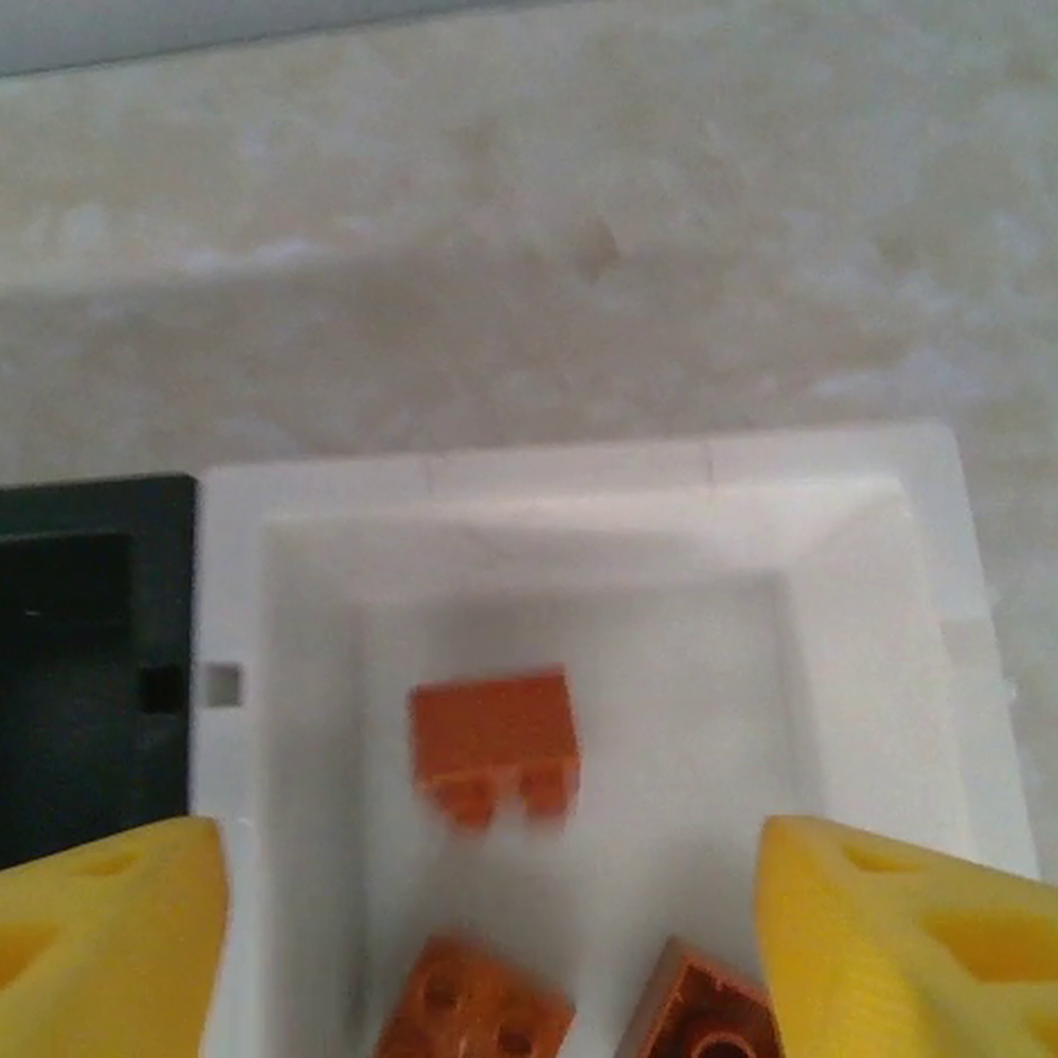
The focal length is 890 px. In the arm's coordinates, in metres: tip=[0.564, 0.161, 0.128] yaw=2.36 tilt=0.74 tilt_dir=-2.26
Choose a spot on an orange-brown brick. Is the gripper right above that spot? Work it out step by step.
Orange-brown brick: pixel (469, 1007)
Going straight down, the gripper lands at: (529, 820)
Offset right in the picture ≈ -0.011 m
Offset up in the picture ≈ -0.034 m
Picture right, in the arm's axes = (cos(yaw), sin(yaw)) = (cos(2.36), sin(2.36)) = (-0.710, 0.704)
Picture up, in the arm's axes = (-sin(yaw), cos(yaw)) = (-0.704, -0.710)
Move = offset right * picture right + offset up * picture up = -0.011 * (-0.710, 0.704) + (-0.034) * (-0.704, -0.710) = (0.032, 0.016) m
Target = tip + move = (0.564, 0.161) + (0.032, 0.016) = (0.596, 0.177) m
Distance to move = sqrt(0.032^2 + 0.016^2) = 0.036 m
Lined up (within 0.02 m)? 0.036 >= 0.02, so no
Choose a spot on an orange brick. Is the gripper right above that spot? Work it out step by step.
Orange brick: pixel (494, 741)
Going straight down, the gripper lands at: (529, 820)
Offset right in the picture ≈ -0.006 m
Offset up in the picture ≈ 0.016 m
Picture right, in the arm's axes = (cos(yaw), sin(yaw)) = (cos(2.36), sin(2.36)) = (-0.710, 0.704)
Picture up, in the arm's axes = (-sin(yaw), cos(yaw)) = (-0.704, -0.710)
Move = offset right * picture right + offset up * picture up = -0.006 * (-0.710, 0.704) + 0.016 * (-0.704, -0.710) = (-0.007, -0.016) m
Target = tip + move = (0.564, 0.161) + (-0.007, -0.016) = (0.557, 0.145) m
Distance to move = sqrt((-0.007)^2 + (-0.016)^2) = 0.017 m
Lined up (within 0.02 m)? 0.017 < 0.02, so yes
